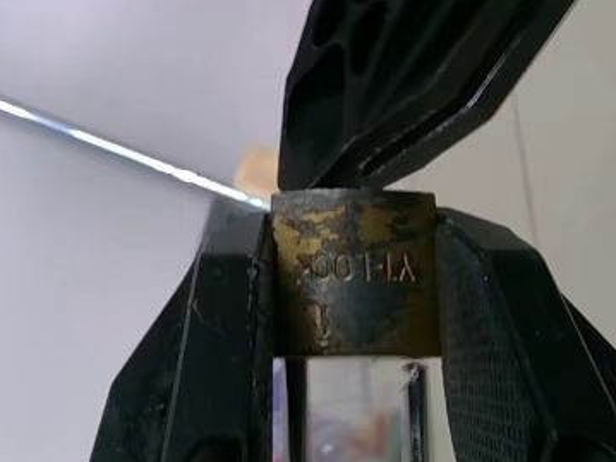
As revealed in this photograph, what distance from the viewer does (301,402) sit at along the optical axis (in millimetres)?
107

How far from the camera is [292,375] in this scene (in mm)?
105

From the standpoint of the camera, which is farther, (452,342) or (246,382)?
(452,342)

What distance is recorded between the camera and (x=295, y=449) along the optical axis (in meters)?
0.110

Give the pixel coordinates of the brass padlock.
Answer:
(356, 273)

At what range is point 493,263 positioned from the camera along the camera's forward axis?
3.02 inches

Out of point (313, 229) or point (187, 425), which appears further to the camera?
point (313, 229)

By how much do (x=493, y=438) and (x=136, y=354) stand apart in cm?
3.7

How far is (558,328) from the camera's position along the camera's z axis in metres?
0.068

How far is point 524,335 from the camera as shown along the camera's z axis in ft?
0.223

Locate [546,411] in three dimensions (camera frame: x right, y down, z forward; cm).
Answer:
(2.1, 1.6, 6.2)

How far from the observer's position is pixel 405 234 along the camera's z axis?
0.311 feet

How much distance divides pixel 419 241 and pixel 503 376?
0.030 metres

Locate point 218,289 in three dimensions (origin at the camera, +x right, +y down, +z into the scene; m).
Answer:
(-0.010, 0.006, 0.075)

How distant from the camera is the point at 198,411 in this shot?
61 millimetres

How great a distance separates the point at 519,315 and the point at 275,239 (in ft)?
0.125
